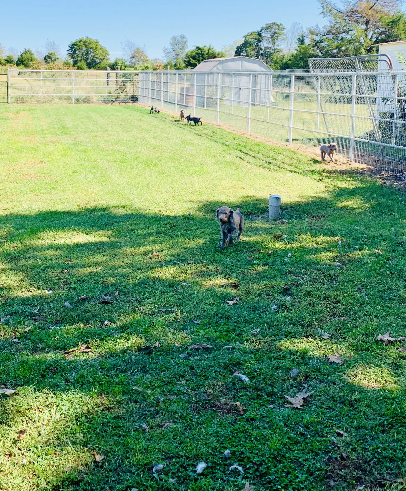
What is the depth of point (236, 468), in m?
2.766
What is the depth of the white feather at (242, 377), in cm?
359.2
